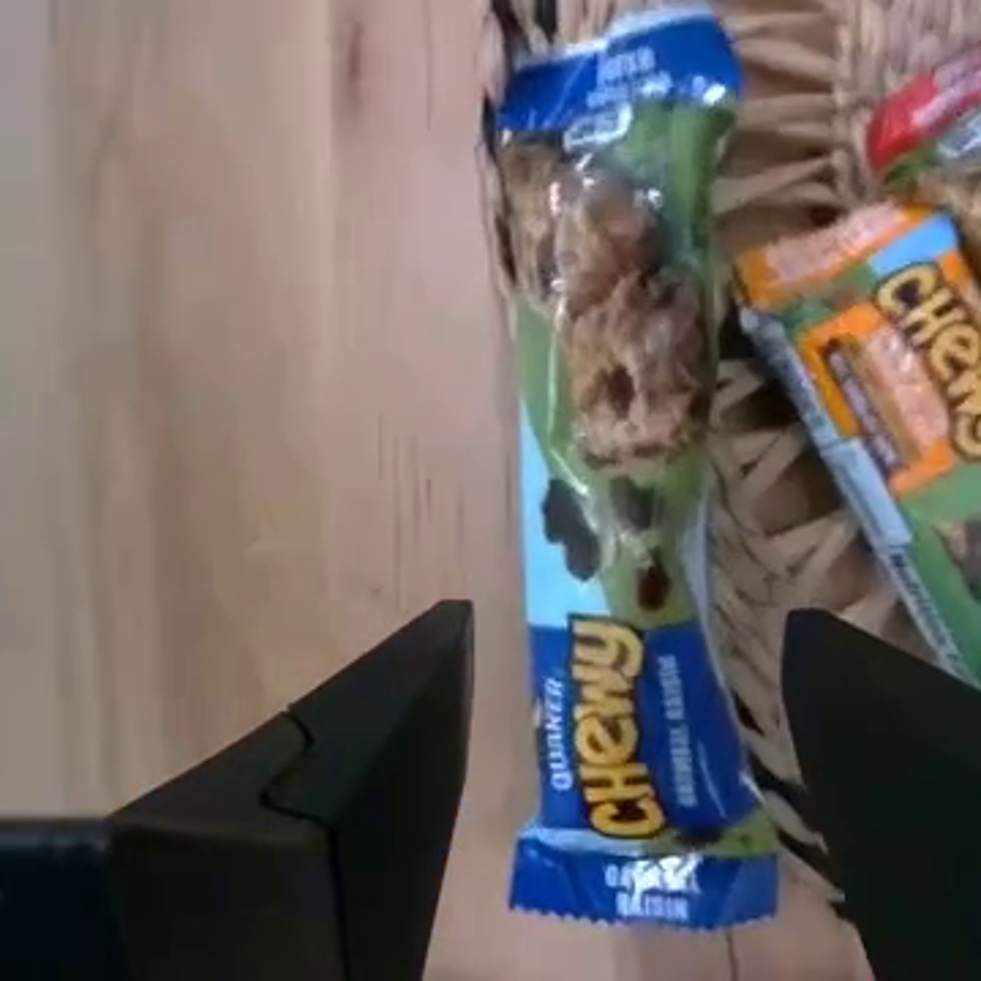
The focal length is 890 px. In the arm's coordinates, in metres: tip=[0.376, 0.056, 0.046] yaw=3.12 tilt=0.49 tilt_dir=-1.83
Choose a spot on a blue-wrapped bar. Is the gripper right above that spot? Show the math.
Blue-wrapped bar: pixel (617, 519)
Going straight down, the gripper lands at: (618, 645)
Gap right in the picture ≈ 0.000 m
Gap up in the picture ≈ 0.019 m
Picture right, in the arm's axes = (cos(yaw), sin(yaw)) = (cos(3.12), sin(3.12)) = (-1.000, 0.022)
Picture up, in the arm's axes = (-sin(yaw), cos(yaw)) = (-0.022, -1.000)
Move = gap right × picture right + gap up × picture up = 0.000 × (-1.000, 0.022) + 0.019 × (-0.022, -1.000) = (0.000, -0.019) m
Target = tip + move = (0.376, 0.056) + (0.000, -0.019) = (0.376, 0.037) m
Length of the move = √(0.000² + (-0.019)²) = 0.019 m
Lined up (within 0.02 m)? 0.019 < 0.02, so yes
